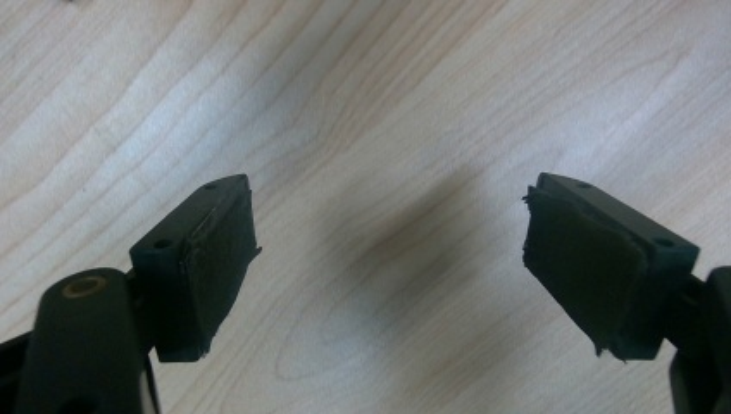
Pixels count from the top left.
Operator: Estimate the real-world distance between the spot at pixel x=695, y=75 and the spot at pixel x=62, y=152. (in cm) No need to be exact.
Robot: 22cm
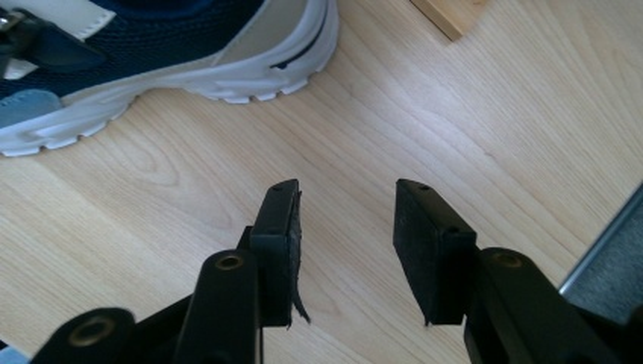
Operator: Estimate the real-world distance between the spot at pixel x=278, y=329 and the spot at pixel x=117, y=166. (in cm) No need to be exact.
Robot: 13cm
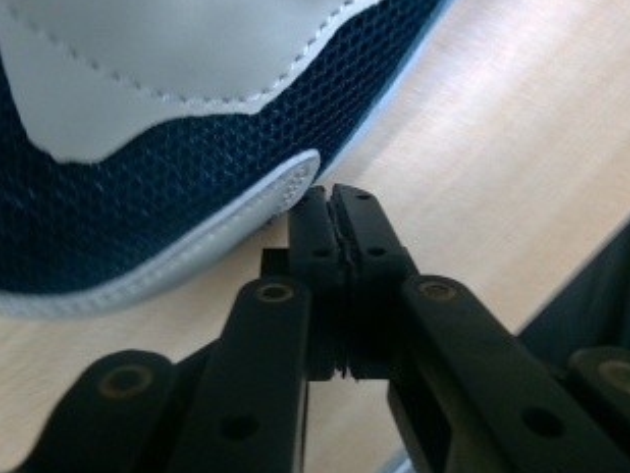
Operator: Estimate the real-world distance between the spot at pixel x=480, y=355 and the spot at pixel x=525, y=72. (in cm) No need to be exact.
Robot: 10cm
